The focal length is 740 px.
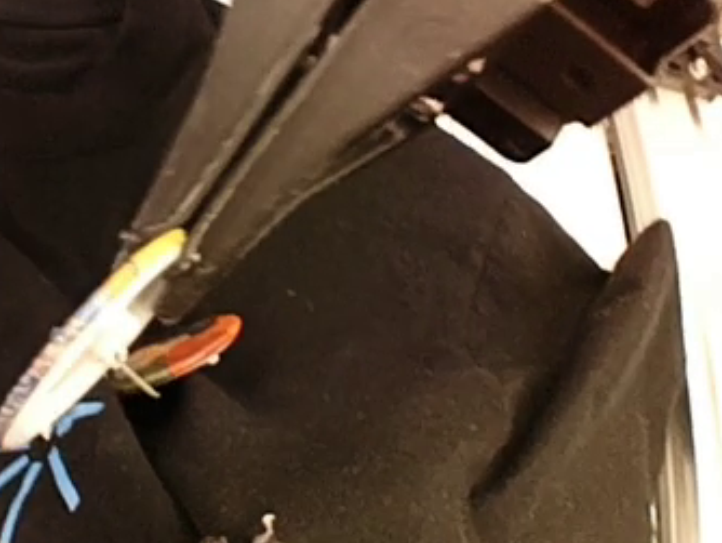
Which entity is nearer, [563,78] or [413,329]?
[563,78]

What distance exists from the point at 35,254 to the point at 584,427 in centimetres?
19.7

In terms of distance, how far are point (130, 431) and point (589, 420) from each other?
15.5 centimetres

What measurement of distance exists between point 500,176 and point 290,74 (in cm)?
20.1

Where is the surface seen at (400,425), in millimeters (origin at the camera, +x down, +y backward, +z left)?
(50, -237, -14)

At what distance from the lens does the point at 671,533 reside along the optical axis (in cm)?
28.0

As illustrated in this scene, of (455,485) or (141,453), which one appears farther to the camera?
(455,485)

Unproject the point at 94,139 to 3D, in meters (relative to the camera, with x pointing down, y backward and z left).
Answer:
(-0.047, -0.248, 0.095)

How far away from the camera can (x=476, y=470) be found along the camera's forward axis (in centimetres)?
24.0

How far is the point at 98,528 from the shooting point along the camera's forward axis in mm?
199

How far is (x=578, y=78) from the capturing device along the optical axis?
5.41 inches

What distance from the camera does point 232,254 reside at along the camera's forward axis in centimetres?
10.5

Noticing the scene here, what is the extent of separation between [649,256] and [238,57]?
9.01 inches

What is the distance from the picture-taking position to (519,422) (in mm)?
251

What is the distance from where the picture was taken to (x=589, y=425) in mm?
251

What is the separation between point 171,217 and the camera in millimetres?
102

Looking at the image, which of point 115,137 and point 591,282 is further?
point 591,282

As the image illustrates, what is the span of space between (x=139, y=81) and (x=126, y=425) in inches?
5.10

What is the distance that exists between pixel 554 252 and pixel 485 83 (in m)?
0.150

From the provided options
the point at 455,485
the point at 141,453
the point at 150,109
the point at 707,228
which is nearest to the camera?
the point at 141,453

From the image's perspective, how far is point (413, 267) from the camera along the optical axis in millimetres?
263

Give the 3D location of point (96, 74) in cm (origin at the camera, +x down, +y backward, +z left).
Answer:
(-7.4, -25.9, 10.0)

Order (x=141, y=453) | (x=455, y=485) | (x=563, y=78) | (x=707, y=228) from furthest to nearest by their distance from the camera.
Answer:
(x=707, y=228), (x=455, y=485), (x=141, y=453), (x=563, y=78)
